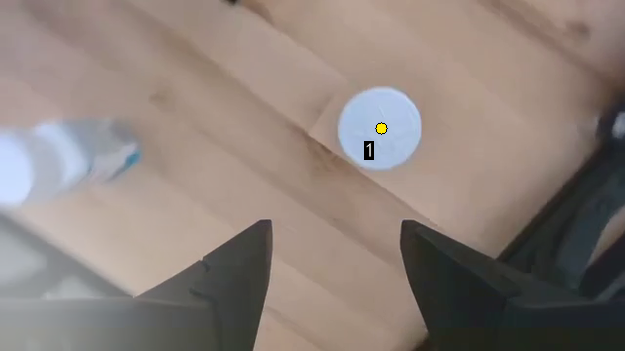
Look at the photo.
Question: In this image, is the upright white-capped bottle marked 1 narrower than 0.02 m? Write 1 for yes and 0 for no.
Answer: 0

